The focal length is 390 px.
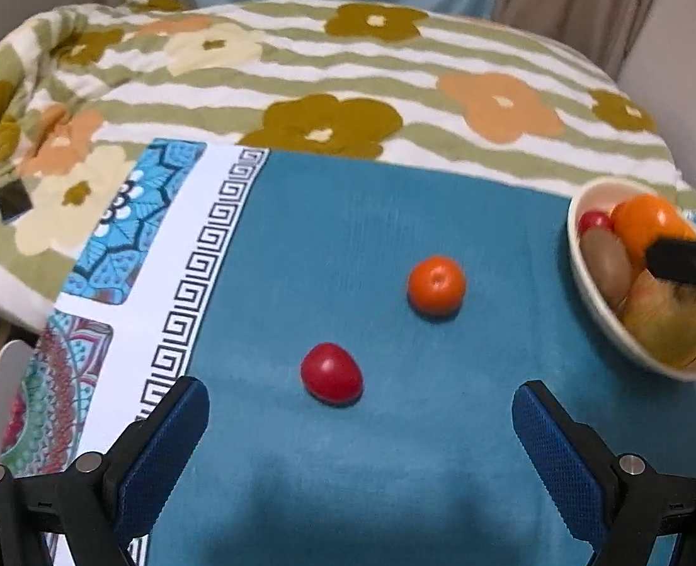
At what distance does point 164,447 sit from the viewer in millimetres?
81

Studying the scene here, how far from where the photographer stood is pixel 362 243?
28.2cm

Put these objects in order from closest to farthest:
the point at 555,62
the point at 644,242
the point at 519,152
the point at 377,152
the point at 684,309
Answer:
the point at 684,309 < the point at 644,242 < the point at 377,152 < the point at 519,152 < the point at 555,62

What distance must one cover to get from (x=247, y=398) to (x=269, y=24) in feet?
3.39

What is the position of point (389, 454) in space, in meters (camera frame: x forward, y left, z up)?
(0.203, -0.023, -0.097)

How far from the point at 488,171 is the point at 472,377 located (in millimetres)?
487

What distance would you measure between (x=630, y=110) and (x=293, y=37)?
35.82 inches

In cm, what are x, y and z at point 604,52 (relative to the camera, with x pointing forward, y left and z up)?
(102.1, -94.9, 85.7)

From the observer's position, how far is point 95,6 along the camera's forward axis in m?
0.89

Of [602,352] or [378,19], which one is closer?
[602,352]

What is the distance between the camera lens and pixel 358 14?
91.4 cm

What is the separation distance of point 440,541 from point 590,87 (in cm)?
112.0

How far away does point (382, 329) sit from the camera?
0.24 metres

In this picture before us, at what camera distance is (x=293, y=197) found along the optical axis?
11.97 inches

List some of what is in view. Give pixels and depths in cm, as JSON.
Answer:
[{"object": "small red fruit", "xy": [330, 374], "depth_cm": 20.5}, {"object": "blue cloth", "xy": [365, 486], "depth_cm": 19.3}, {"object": "small orange fruit", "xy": [436, 287], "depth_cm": 23.1}]

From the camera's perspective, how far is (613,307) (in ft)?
0.74

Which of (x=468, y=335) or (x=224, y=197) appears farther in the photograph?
(x=224, y=197)

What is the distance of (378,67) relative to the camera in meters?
0.76
